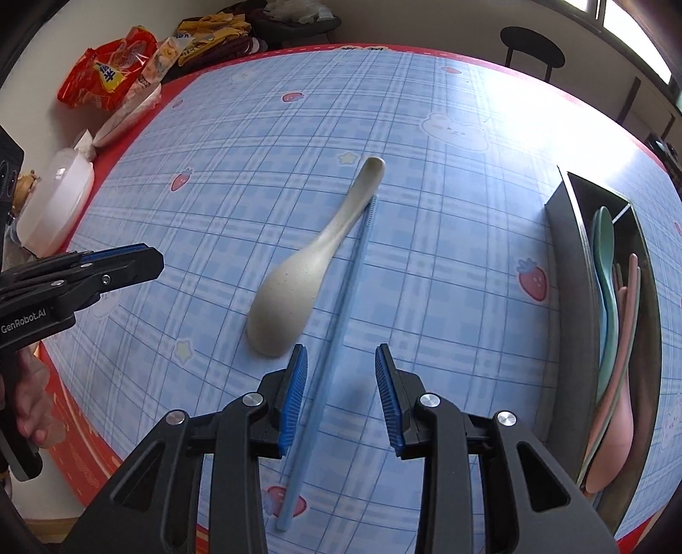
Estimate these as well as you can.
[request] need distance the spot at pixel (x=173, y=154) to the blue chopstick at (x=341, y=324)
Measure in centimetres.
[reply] Roughly 29.2 cm.
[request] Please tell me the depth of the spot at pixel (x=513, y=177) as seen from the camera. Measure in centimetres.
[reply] Roughly 17.0 cm.
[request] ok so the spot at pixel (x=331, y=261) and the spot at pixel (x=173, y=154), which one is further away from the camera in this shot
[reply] The spot at pixel (x=173, y=154).
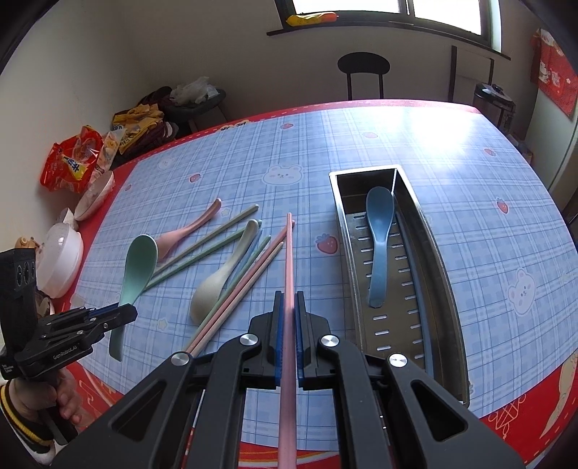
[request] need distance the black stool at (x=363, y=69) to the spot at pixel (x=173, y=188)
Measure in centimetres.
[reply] Roughly 96.5 cm.
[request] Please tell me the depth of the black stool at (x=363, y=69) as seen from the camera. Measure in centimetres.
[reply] Roughly 75.7 cm.
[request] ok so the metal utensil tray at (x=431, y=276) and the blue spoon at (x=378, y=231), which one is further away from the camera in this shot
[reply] The blue spoon.
